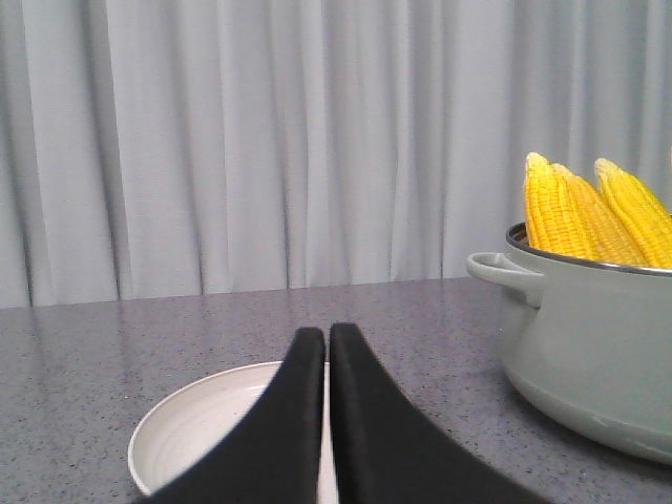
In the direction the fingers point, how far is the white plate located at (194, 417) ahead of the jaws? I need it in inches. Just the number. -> 8.8
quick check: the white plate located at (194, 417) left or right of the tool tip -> left
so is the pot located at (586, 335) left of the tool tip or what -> no
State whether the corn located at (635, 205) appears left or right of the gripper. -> right
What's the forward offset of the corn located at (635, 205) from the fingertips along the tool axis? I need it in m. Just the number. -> 0.330
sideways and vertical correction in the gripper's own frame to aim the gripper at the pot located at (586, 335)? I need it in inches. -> 6.8 to the right / 4.5 down
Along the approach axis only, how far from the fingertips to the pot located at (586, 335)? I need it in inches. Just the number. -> 7.3
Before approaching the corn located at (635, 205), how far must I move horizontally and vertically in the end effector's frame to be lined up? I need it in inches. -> 10.9 to the right / 3.0 down
